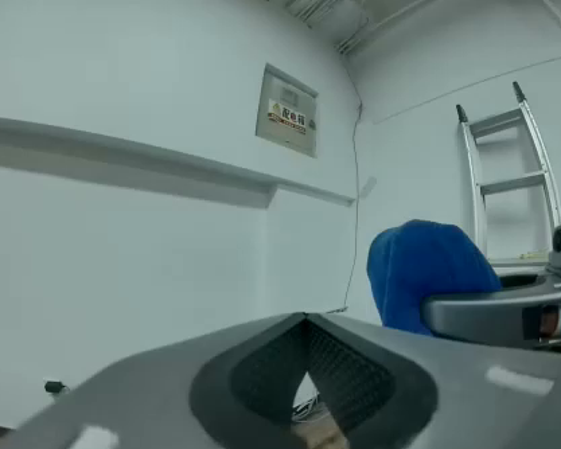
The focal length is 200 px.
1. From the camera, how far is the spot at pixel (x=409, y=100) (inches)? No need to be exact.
It's 46 in away.
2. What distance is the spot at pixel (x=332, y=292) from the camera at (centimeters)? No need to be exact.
It's 133 cm away.
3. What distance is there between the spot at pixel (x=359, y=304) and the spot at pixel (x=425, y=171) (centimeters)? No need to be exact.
Straight line: 105 cm.
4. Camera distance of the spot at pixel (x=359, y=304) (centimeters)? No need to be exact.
138 cm from the camera.
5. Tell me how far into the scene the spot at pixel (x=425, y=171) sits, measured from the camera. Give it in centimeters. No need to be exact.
109 cm or so.
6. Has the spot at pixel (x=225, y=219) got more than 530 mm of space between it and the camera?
yes
